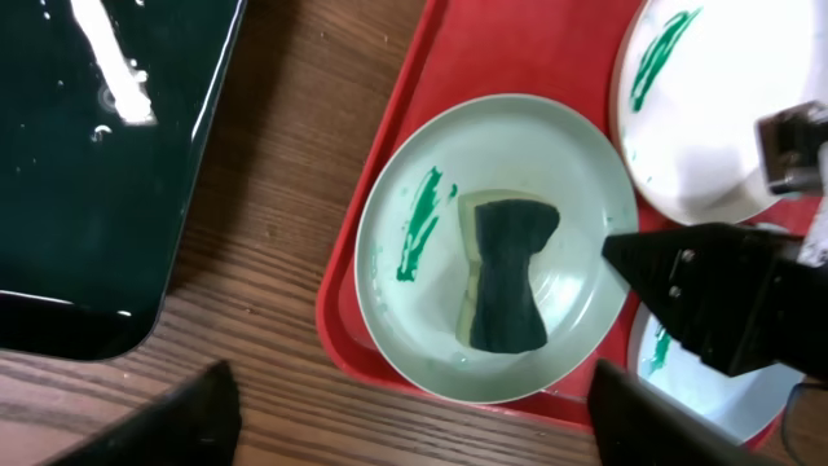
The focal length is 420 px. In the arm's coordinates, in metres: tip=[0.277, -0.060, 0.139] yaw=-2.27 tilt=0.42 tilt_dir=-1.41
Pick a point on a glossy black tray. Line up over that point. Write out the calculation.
Glossy black tray: pixel (101, 157)
Going straight down, the gripper lands at: (338, 258)
Error right in the picture: about -0.110 m
Error up in the picture: about 0.054 m
Picture right, in the arm's axes = (cos(yaw), sin(yaw)) = (cos(-2.27), sin(-2.27)) = (-0.644, -0.765)
Picture up, in the arm's axes = (-sin(yaw), cos(yaw)) = (0.765, -0.644)
Move = error right * picture right + error up * picture up = -0.110 * (-0.644, -0.765) + 0.054 * (0.765, -0.644) = (0.112, 0.049) m
New position = tip + move = (0.277, -0.060) + (0.112, 0.049) = (0.389, -0.011) m
Distance to move = sqrt(0.112^2 + 0.049^2) = 0.122 m
Lined up to begin with (within 0.02 m)? 0.122 >= 0.02, so no
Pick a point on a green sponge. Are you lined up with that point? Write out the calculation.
Green sponge: pixel (510, 221)
Going straight down, the gripper lands at: (338, 258)
Error right in the picture: about 0.092 m
Error up in the picture: about 0.021 m
Picture right, in the arm's axes = (cos(yaw), sin(yaw)) = (cos(-2.27), sin(-2.27)) = (-0.644, -0.765)
Picture up, in the arm's axes = (-sin(yaw), cos(yaw)) = (0.765, -0.644)
Move = error right * picture right + error up * picture up = 0.092 * (-0.644, -0.765) + 0.021 * (0.765, -0.644) = (-0.043, -0.084) m
New position = tip + move = (0.277, -0.060) + (-0.043, -0.084) = (0.234, -0.144) m
Distance to move = sqrt((-0.043)^2 + (-0.084)^2) = 0.094 m
Lined up (within 0.02 m)? 0.094 >= 0.02, so no
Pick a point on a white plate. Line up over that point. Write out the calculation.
White plate: pixel (743, 69)
Going straight down, the gripper lands at: (338, 258)
Error right in the picture: about 0.280 m
Error up in the picture: about 0.123 m
Picture right, in the arm's axes = (cos(yaw), sin(yaw)) = (cos(-2.27), sin(-2.27)) = (-0.644, -0.765)
Picture up, in the arm's axes = (-sin(yaw), cos(yaw)) = (0.765, -0.644)
Move = error right * picture right + error up * picture up = 0.280 * (-0.644, -0.765) + 0.123 * (0.765, -0.644) = (-0.086, -0.293) m
New position = tip + move = (0.277, -0.060) + (-0.086, -0.293) = (0.191, -0.353) m
Distance to move = sqrt((-0.086)^2 + (-0.293)^2) = 0.305 m
Lined up to begin with (within 0.02 m)? 0.305 >= 0.02, so no
